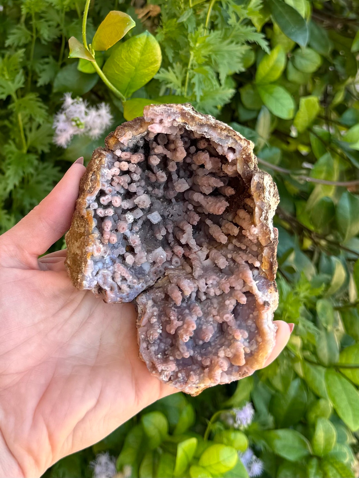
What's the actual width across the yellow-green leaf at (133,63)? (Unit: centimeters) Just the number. 2.8
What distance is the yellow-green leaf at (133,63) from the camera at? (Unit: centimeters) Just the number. 31.2
